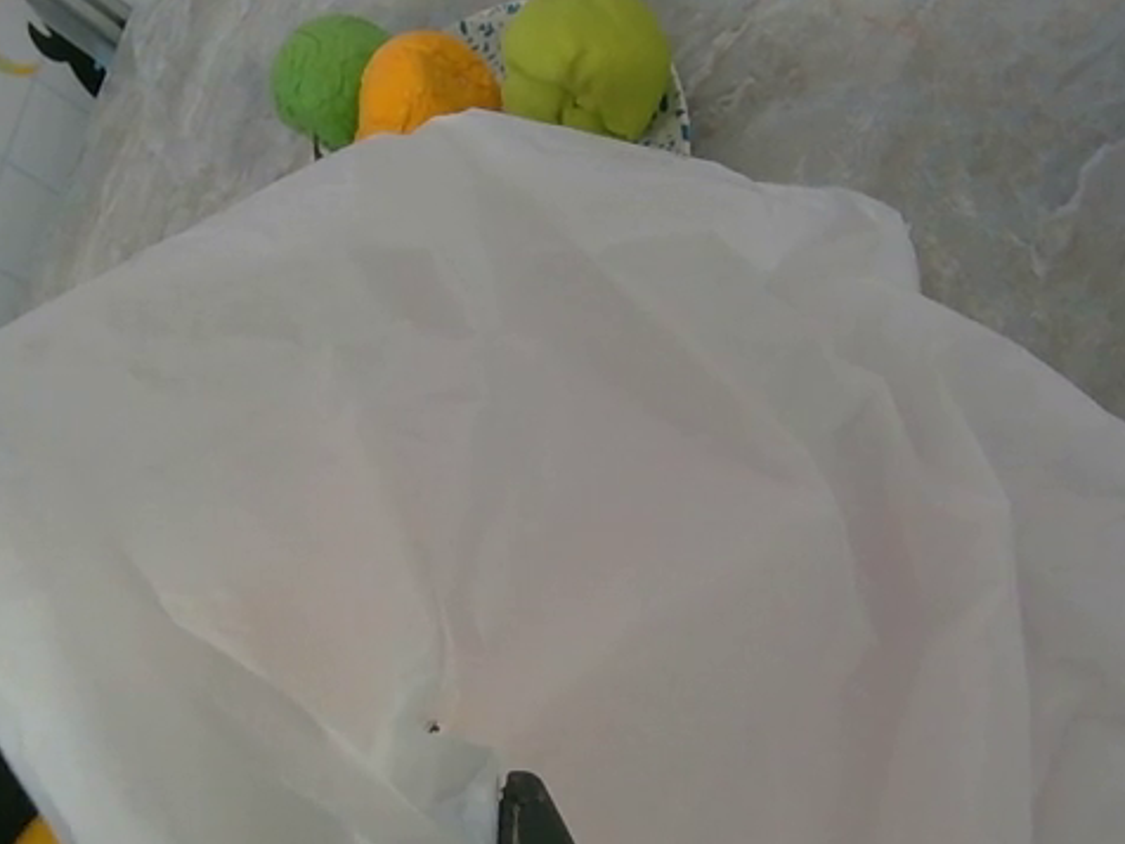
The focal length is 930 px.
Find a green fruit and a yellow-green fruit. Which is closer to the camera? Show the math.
Green fruit: at (322, 57), depth ≈ 42.9 cm
Yellow-green fruit: at (587, 46), depth ≈ 33.5 cm
Comparison: 33.5 < 42.9
Answer: yellow-green fruit
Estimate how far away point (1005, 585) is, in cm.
23.5
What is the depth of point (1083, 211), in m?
0.277
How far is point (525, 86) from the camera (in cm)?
35.0
